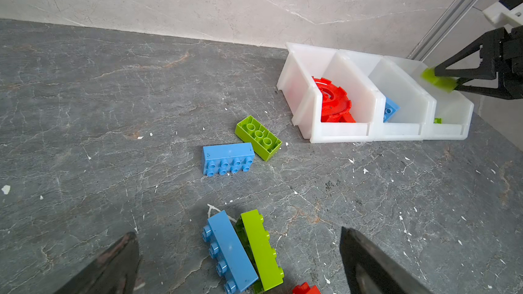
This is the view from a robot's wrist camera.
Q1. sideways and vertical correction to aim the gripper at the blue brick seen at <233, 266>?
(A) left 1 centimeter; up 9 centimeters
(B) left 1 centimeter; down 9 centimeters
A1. (B)

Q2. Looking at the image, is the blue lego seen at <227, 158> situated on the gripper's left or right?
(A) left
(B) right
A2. (A)

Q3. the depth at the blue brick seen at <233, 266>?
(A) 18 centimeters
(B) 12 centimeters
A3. (A)

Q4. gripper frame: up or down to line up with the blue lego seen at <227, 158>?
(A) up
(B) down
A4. (B)

